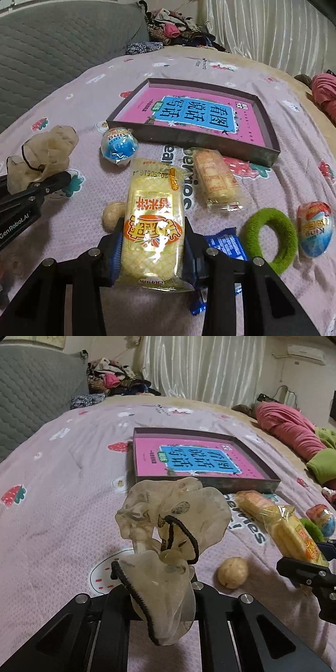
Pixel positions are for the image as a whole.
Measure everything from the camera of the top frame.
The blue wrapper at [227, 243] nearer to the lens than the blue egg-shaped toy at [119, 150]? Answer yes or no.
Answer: Yes
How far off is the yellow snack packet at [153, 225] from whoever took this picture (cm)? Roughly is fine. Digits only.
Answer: 9
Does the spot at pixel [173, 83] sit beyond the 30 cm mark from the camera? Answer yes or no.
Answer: Yes
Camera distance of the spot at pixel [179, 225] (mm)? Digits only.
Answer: 97
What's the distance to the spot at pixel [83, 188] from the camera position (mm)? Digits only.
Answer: 195
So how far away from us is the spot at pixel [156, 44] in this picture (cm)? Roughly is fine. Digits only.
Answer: 108
